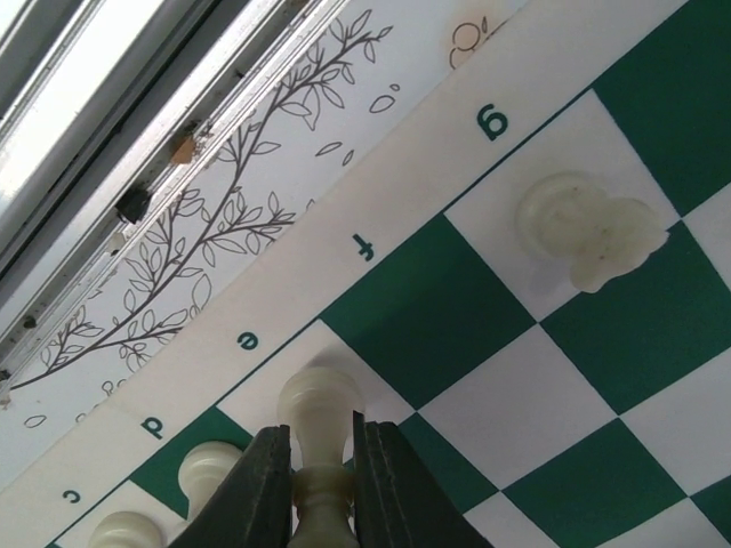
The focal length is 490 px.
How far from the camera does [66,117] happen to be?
0.096 m

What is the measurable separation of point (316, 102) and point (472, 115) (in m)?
0.032

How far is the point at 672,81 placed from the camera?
0.333 ft

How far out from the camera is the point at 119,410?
0.122 metres

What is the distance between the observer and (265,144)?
0.102 metres

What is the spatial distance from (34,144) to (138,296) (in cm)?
3.9

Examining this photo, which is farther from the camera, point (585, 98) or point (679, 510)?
point (679, 510)

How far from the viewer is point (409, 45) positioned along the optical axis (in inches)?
3.81

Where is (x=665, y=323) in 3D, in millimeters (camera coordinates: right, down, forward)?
(70, 12, 122)

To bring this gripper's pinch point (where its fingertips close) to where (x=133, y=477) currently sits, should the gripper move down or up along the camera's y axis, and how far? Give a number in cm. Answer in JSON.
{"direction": "down", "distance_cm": 2.2}

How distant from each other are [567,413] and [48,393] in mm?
135

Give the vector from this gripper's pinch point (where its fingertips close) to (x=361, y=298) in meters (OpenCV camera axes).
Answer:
(0.006, -0.029, 0.020)

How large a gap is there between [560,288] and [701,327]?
3.7 cm

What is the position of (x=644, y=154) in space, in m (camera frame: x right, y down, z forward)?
(0.057, -0.025, 0.106)

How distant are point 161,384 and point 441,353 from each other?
0.231 ft

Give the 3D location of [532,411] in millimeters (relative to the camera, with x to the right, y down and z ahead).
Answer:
(42, 35, 129)

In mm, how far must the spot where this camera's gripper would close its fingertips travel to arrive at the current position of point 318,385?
23

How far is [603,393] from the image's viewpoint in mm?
128

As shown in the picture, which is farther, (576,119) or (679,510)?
(679,510)

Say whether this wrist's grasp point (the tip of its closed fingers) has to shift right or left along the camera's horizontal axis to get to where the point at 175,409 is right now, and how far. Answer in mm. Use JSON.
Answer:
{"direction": "left", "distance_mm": 43}

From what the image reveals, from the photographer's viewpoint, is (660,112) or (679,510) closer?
(660,112)

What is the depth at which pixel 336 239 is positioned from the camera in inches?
4.29

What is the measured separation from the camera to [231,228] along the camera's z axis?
10.8cm

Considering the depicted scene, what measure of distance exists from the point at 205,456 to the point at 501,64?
115 millimetres

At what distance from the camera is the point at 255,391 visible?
0.401 feet
